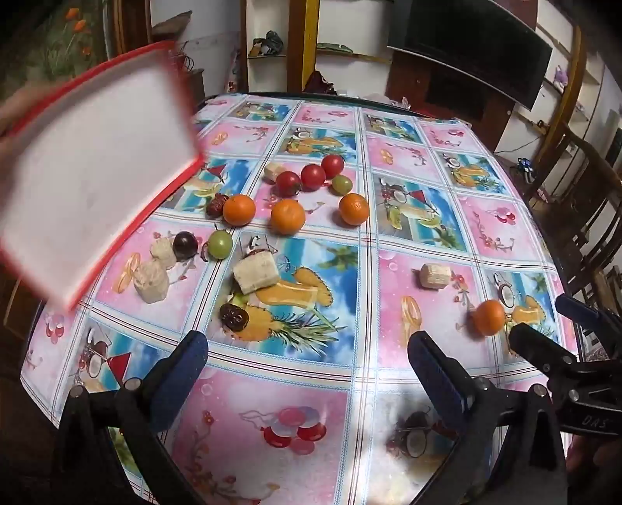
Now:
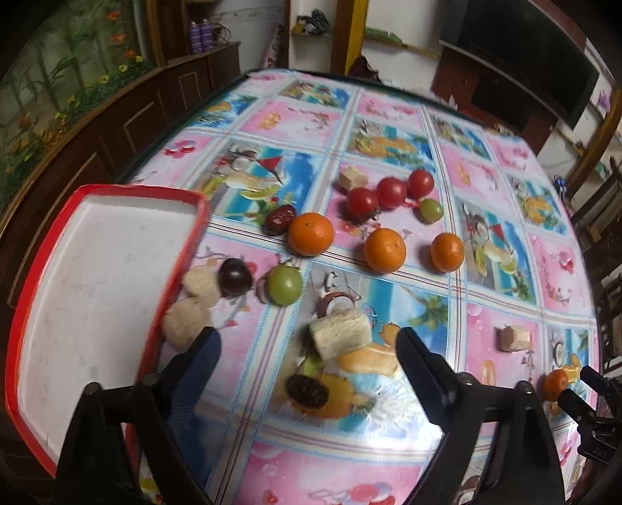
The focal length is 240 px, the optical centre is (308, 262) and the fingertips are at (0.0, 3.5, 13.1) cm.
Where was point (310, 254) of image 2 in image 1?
[239, 224]
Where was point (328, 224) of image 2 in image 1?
[249, 201]
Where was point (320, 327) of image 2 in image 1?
[237, 266]
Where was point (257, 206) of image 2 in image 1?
[205, 200]
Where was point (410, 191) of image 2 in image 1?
[327, 174]
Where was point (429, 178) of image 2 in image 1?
[338, 159]
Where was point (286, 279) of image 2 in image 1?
[219, 239]
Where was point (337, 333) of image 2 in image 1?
[248, 268]
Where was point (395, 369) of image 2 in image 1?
[307, 301]
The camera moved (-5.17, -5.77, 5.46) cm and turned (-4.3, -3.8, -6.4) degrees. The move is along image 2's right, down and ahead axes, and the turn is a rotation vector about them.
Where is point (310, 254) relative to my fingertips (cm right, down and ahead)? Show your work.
Match in image 1: (239, 224)
Lens distortion: small
Without the rotation = (239, 224) rotated by (4.3, 3.8, 6.4) degrees = (261, 199)
Disparity in y = 199 - 254 = -55 px
Pixels from centre = 199 - 262 = -63 px
Depth = (focal length * move down - pixels from centre * move ahead) / disparity = (240 * (-5.77) - (-63) * 5.46) / (-55) = (-1384.8 - (-343.98)) / (-55) = -1040.82 / (-55) = 18.9 cm
Right of the camera = (x - centre x) * depth / focal length = (310 - 308) * 18.9 / 240 = 0.2 cm
Down from the camera = (y - centre y) * depth / focal length = (254 - 262) * 18.9 / 240 = -0.6 cm
From the fingertips = (right, down, depth) - fingertips = (0.2, -0.6, 18.9) - (0.0, 3.5, 13.1) = (0.2, -4.1, 5.8) cm
If I closed now, would that point be between the fingertips? no
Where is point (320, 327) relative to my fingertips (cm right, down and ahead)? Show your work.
Match in image 1: (237, 266)
Lens distortion: small
Without the rotation = (237, 266) rotated by (4.3, 3.8, 6.4) degrees = (255, 241)
Disparity in y = 241 - 327 = -86 px
Pixels from centre = 241 - 262 = -21 px
Depth = (focal length * move down - pixels from centre * move ahead) / disparity = (240 * (-5.77) - (-21) * 5.46) / (-86) = (-1384.8 - (-114.66)) / (-86) = -1270.14 / (-86) = 14.8 cm
Right of the camera = (x - centre x) * depth / focal length = (320 - 308) * 14.8 / 240 = 0.7 cm
Down from the camera = (y - centre y) * depth / focal length = (327 - 262) * 14.8 / 240 = 4.0 cm
From the fingertips = (right, down, depth) - fingertips = (0.7, 4.0, 14.8) - (0.0, 3.5, 13.1) = (0.7, 0.5, 1.7) cm
If I closed now, would that point be between the fingertips? maybe
